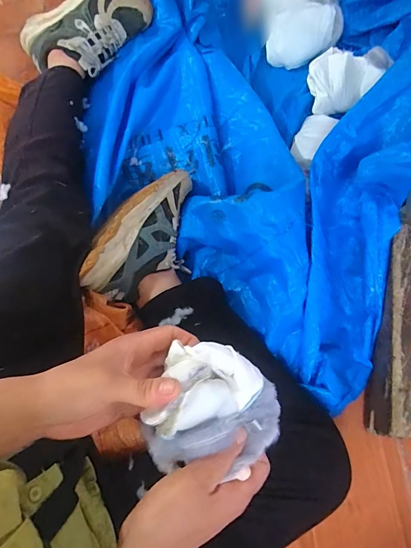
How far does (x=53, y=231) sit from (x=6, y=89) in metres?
0.402

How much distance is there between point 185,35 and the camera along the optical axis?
2.341ft

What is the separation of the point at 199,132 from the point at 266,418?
0.541m

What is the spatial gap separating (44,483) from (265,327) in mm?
365

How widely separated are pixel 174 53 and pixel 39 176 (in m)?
0.371

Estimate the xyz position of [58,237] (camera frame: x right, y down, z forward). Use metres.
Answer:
(-0.215, -0.054, 0.510)

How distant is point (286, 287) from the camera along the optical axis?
1.813 ft

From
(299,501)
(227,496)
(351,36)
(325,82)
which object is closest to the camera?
(227,496)

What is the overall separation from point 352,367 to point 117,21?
0.791 metres

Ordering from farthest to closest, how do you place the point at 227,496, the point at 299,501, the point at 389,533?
the point at 389,533, the point at 299,501, the point at 227,496

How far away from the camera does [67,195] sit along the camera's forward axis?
1.785 ft

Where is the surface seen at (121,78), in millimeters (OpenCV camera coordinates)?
(-170, -395, 706)

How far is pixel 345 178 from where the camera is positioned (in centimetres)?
61.2

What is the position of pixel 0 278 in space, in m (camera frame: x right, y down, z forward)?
(-0.274, 0.006, 0.466)

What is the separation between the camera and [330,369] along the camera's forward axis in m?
0.532

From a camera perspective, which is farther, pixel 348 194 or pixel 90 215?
pixel 348 194

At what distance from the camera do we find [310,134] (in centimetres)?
66.8

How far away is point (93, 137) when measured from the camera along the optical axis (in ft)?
2.270

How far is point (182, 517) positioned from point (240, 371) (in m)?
0.112

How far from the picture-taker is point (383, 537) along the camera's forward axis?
20.68 inches

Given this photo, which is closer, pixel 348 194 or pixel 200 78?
pixel 348 194

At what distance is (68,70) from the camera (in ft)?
2.249

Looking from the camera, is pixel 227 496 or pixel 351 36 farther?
pixel 351 36
